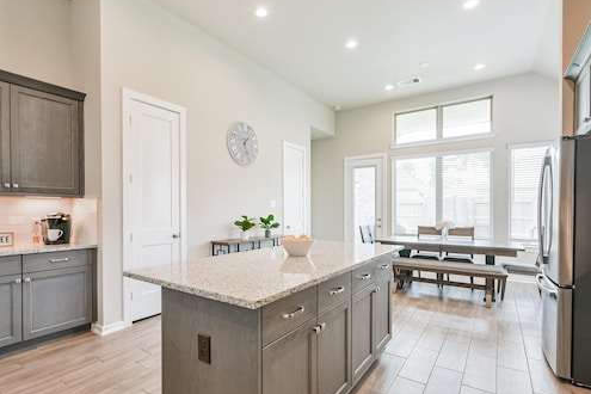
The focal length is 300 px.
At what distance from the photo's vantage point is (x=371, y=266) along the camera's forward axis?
7.28 feet

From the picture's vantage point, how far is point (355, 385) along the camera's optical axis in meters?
2.04

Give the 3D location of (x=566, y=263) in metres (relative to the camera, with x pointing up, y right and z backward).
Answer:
(-0.48, 1.93, -2.23)

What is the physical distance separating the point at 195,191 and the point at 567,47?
4045 mm

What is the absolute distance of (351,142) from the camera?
23.1 ft

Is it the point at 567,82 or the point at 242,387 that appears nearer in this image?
the point at 242,387

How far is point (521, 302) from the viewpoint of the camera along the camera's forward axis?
13.4 feet

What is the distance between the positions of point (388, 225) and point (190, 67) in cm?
479

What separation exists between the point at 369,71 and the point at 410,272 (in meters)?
3.36

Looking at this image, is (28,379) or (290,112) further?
(290,112)

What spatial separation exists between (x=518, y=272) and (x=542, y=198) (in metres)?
2.17

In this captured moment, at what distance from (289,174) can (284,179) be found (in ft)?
0.72

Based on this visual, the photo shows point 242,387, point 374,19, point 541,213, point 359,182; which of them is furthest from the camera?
point 359,182

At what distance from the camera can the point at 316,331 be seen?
152 centimetres

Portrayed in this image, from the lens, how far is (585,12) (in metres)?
2.78

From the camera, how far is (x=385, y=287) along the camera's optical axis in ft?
8.18

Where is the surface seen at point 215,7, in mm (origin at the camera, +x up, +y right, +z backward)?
(2187, -936, -3536)

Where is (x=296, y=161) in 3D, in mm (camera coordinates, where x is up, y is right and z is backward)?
(684, 8, -5970)

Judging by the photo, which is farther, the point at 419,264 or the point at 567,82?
the point at 419,264

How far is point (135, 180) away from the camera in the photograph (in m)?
3.21

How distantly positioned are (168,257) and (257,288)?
2641 mm

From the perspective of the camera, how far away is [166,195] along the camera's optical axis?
352cm

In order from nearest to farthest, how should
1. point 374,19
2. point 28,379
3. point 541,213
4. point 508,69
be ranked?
point 28,379
point 541,213
point 374,19
point 508,69
